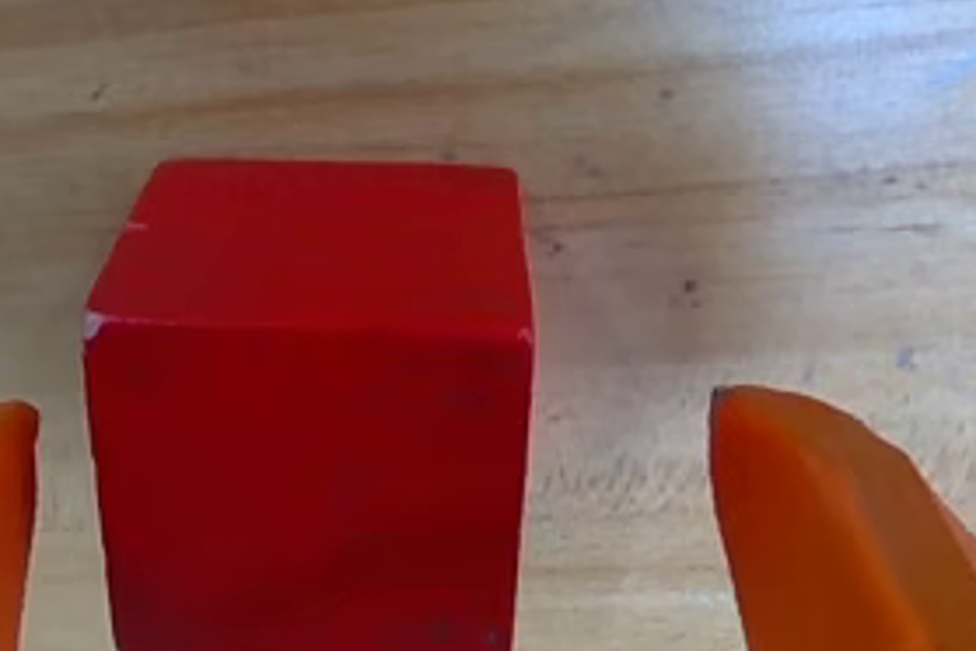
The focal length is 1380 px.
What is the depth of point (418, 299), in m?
0.118
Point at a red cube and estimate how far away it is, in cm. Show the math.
Position in the image: (306, 330)
Edge pixels: (90, 413), (527, 423)
Size in the image = √((527 − 90)² + (423 − 413)²) = 437 px
True size ≈ 3.7 cm
Depth = focal length × true size ÷ size in the image = 1380 × 3.7 ÷ 437 = 11.7 cm
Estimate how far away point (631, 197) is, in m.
0.153
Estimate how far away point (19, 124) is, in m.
0.156
